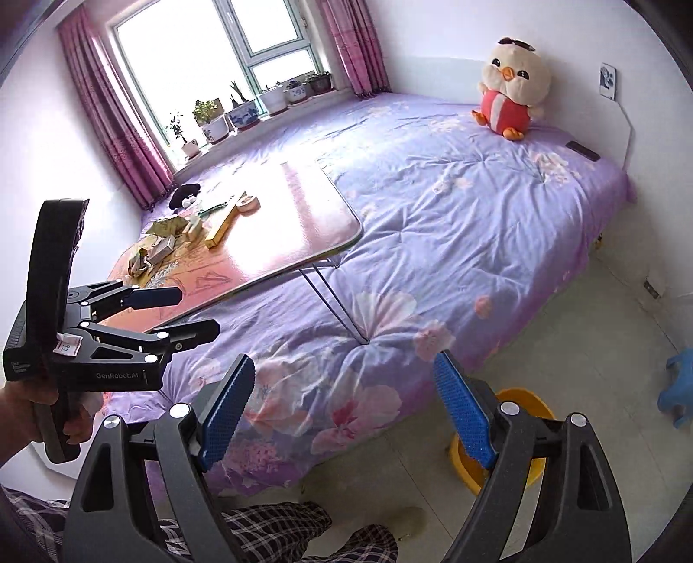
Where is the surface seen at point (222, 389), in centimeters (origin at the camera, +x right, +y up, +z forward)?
(-4.8, -4.0, 8.9)

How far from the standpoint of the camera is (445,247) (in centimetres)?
56.7

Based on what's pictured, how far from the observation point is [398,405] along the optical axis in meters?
0.44

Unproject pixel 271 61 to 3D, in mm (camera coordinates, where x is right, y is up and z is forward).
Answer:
(-577, 1741, 1467)

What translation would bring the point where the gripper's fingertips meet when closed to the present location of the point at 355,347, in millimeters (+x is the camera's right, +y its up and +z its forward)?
(18, -83, 375)

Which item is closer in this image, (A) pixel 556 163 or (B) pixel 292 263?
(B) pixel 292 263

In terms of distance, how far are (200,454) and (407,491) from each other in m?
0.86

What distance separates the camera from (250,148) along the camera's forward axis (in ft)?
5.33

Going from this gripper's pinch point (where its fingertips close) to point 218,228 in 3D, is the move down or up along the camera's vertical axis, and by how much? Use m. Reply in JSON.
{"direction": "up", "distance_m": 0.123}

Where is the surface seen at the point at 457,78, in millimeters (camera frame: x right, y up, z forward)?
(657, 1223, 1119)

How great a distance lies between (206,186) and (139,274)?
4.278 feet

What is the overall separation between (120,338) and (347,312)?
0.46 m

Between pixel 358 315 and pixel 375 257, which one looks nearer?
pixel 358 315

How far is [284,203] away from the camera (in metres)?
0.38

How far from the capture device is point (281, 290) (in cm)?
64.8

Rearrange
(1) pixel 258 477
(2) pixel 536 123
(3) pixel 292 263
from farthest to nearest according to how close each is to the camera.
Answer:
(2) pixel 536 123 > (1) pixel 258 477 > (3) pixel 292 263

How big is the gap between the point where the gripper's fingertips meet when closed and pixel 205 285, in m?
0.24

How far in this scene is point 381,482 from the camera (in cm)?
67.5

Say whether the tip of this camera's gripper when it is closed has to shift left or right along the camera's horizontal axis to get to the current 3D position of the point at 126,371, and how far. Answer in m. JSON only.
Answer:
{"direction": "left", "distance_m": 0.121}

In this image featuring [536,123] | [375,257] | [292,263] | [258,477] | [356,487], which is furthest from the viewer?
[536,123]

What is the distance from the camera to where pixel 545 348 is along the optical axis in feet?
2.54

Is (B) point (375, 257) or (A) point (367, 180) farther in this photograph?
(A) point (367, 180)

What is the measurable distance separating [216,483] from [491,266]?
733 mm

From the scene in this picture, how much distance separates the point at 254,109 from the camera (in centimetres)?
153.0

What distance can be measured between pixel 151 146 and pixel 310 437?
197.7cm

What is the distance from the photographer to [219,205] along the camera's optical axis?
46.2 centimetres

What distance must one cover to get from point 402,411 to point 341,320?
8.61 inches
